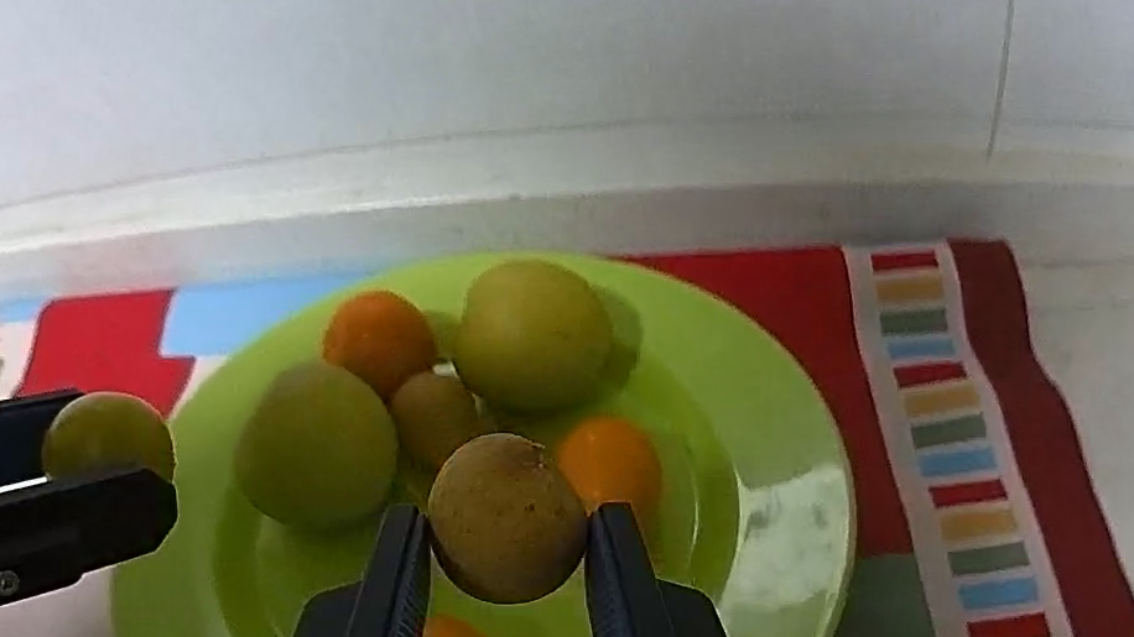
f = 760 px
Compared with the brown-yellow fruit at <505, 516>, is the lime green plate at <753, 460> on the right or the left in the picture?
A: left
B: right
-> B
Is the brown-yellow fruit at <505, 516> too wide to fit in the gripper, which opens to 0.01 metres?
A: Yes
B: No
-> A
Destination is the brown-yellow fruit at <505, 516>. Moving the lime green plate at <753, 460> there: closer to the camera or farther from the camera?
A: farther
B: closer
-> B
